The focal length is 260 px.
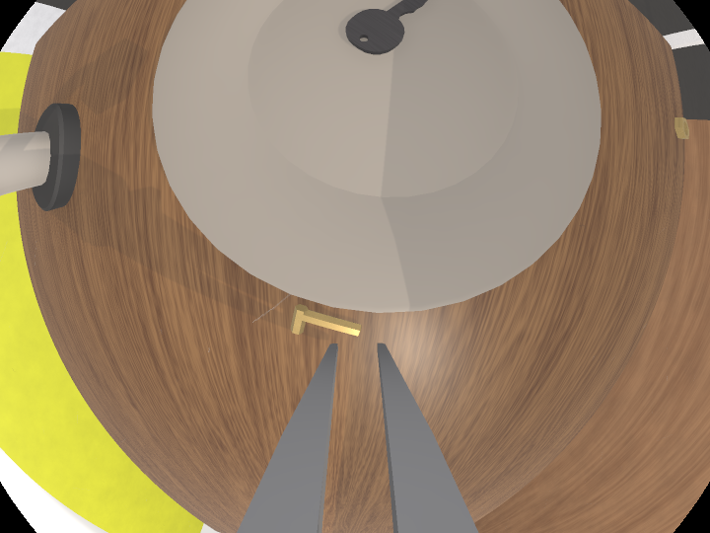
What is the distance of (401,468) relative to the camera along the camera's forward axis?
61 millimetres

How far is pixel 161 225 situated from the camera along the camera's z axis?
118 millimetres

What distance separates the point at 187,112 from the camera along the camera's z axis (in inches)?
3.36

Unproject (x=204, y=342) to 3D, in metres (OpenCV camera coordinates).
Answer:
(-0.098, 0.049, 0.143)

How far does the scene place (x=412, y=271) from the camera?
107 millimetres

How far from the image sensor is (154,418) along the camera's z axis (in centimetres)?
19.1

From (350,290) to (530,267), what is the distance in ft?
0.324

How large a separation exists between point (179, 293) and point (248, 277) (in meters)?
0.053

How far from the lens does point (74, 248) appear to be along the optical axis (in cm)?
12.5

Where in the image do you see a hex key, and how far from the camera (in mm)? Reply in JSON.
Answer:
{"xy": [320, 320], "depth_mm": 126}

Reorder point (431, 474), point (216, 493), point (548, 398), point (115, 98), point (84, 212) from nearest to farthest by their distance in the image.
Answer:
point (431, 474)
point (115, 98)
point (84, 212)
point (548, 398)
point (216, 493)

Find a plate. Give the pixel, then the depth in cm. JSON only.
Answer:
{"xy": [378, 143], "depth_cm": 9.9}

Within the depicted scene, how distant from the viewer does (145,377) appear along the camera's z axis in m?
0.165

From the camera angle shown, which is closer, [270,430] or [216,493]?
[270,430]

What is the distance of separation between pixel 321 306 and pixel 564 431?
1.016 ft

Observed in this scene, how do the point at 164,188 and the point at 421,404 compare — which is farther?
the point at 421,404

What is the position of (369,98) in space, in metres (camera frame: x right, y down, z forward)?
(0.006, -0.070, 0.092)

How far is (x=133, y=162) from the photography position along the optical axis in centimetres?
10.5

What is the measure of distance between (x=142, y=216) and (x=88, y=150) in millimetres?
85
